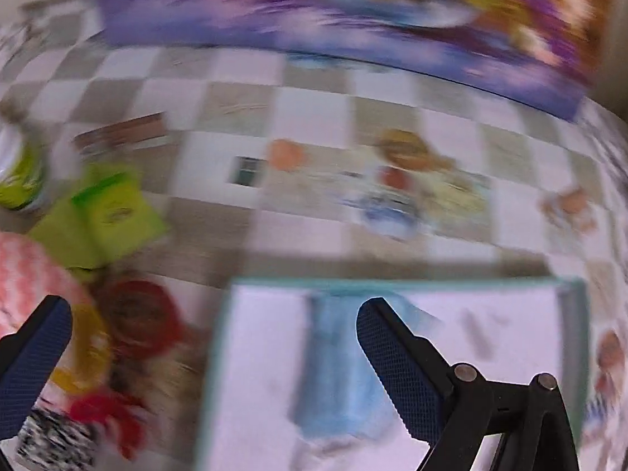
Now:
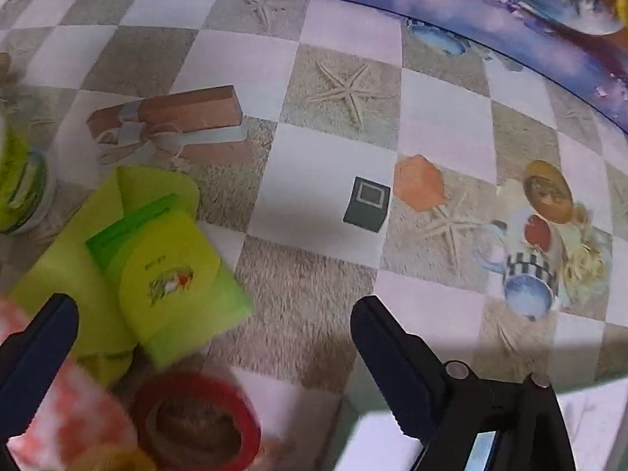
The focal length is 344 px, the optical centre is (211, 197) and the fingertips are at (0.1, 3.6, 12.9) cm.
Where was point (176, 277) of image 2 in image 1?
[123, 212]
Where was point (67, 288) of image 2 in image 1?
[58, 232]
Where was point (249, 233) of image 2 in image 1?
[171, 195]
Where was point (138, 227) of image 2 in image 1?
[101, 188]
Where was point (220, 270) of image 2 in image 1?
[151, 212]
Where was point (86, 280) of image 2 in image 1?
[71, 227]
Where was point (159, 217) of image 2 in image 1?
[115, 184]
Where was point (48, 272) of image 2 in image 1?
[47, 224]
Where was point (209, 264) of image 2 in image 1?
[143, 207]
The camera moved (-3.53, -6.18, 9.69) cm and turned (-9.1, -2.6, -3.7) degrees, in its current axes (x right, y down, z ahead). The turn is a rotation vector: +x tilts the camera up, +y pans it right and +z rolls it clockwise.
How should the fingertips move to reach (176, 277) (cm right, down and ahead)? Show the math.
Match in image 1: (123, 212)
Lens distortion: small
With the camera's turn undone = (123, 212) rotated by (9.1, 2.6, 3.7) degrees = (140, 152)
Parallax in y = 152 − 277 = -125 px
Pixels from centre = 152 − 197 = -45 px
Depth = (focal length × move down − pixels from centre × move ahead) ÷ parallax = (344 × (-6.18) − (-45) × 9.69) ÷ (-125) = (-2125.92 − (-436.05)) ÷ (-125) = -1689.87 ÷ (-125) = 13.5 cm
Right of the camera = (x − centre x) × depth ÷ focal length = (176 − 211) × 13.5 ÷ 344 = -1.4 cm
Down from the camera = (y − centre y) × depth ÷ focal length = (277 − 197) × 13.5 ÷ 344 = 3.1 cm
From the fingertips = (right, down, depth) − fingertips = (-1.4, 3.1, 13.5) − (0.1, 3.6, 12.9) = (-1.5, -0.5, 0.6) cm
Would closing now pinch that exact spot? maybe
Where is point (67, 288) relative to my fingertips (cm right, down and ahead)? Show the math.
Match in image 1: (58, 232)
Lens distortion: noticeable, but triangulation still works here
With the camera's turn undone = (58, 232) rotated by (9.1, 2.6, 3.7) degrees = (76, 168)
Parallax in y = 168 − 288 = -120 px
Pixels from centre = 168 − 197 = -29 px
Depth = (focal length × move down − pixels from centre × move ahead) ÷ parallax = (344 × (-6.18) − (-29) × 9.69) ÷ (-120) = (-2125.92 − (-281.01)) ÷ (-120) = -1844.91 ÷ (-120) = 15.4 cm
Right of the camera ≈ -7.1 cm
Down from the camera ≈ 4.5 cm
From the fingertips = (right, down, depth) − fingertips = (-7.1, 4.5, 15.4) − (0.1, 3.6, 12.9) = (-7.2, 0.9, 2.5) cm
Would closing now pinch that exact spot? no
